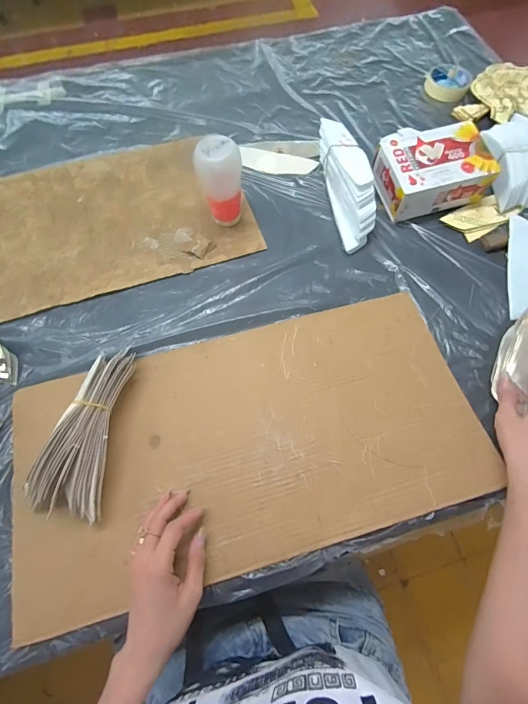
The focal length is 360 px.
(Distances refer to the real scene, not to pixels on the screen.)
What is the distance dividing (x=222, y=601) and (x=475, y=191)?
682mm

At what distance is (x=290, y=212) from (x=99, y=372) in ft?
1.287

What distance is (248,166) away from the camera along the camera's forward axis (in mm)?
642

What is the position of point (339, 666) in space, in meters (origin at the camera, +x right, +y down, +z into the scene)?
(0.054, 0.228, 0.264)

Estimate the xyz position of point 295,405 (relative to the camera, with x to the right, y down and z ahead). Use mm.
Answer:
(41, 70, 475)

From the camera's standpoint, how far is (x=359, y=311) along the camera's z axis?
1.749ft

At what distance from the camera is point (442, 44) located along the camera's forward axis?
31.22 inches

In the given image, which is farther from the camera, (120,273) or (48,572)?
(120,273)

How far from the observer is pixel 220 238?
0.577 m

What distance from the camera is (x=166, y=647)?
337mm

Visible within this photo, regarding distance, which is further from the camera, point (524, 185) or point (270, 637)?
point (524, 185)

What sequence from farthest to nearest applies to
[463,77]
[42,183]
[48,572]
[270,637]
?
[463,77]
[42,183]
[270,637]
[48,572]

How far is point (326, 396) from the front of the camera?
18.86 inches

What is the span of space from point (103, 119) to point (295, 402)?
65.3 centimetres

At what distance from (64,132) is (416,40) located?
76.3 cm

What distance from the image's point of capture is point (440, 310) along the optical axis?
53.2cm

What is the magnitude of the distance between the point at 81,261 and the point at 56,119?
0.349 meters

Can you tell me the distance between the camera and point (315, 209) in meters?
0.611

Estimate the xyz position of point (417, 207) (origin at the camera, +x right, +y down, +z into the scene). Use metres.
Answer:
(0.244, -0.229, 0.577)

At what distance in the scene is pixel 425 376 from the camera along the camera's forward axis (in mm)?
488

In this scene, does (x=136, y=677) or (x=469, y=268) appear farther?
(x=469, y=268)

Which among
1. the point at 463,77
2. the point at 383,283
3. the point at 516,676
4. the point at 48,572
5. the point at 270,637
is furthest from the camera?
the point at 463,77

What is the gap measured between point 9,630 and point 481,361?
633mm
